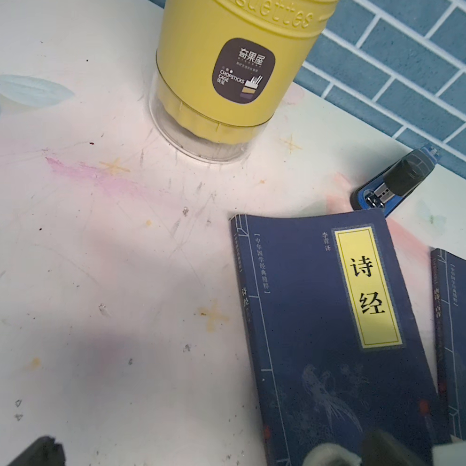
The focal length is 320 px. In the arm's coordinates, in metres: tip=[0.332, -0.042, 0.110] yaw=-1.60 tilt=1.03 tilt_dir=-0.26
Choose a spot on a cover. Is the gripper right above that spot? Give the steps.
Cover: at (342, 374)
Going straight down, the gripper lands at: (147, 445)
Gap right in the image ≈ 0.130 m
Gap up in the image ≈ 0.042 m
Image right, in the arm's axes = (cos(yaw), sin(yaw)) = (cos(-1.60), sin(-1.60)) = (-0.029, -1.000)
Image up, in the arm's axes = (-sin(yaw), cos(yaw)) = (1.000, -0.029)
Move = gap right × image right + gap up × image up = 0.130 × (-0.029, -1.000) + 0.042 × (1.000, -0.029) = (0.038, -0.131) m
Goal = tip + move = (0.332, -0.042) + (0.038, -0.131) = (0.370, -0.173) m
Distance to move = √(0.038² + (-0.131)²) = 0.136 m
Lined up (within 0.02 m)? 0.136 ≥ 0.02, so no
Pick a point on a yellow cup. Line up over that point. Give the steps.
Yellow cup: at (248, 10)
Going straight down, the gripper lands at: (147, 445)
Gap right in the image ≈ 0.014 m
Gap up in the image ≈ 0.205 m
Image right, in the arm's axes = (cos(yaw), sin(yaw)) = (cos(-1.60), sin(-1.60)) = (-0.029, -1.000)
Image up, in the arm's axes = (-sin(yaw), cos(yaw)) = (1.000, -0.029)
Move = gap right × image right + gap up × image up = 0.014 × (-0.029, -1.000) + 0.205 × (1.000, -0.029) = (0.205, -0.020) m
Goal = tip + move = (0.332, -0.042) + (0.205, -0.020) = (0.537, -0.062) m
Distance to move = √(0.205² + (-0.020)²) = 0.206 m
Lined up already (within 0.02 m)? 0.206 ≥ 0.02, so no
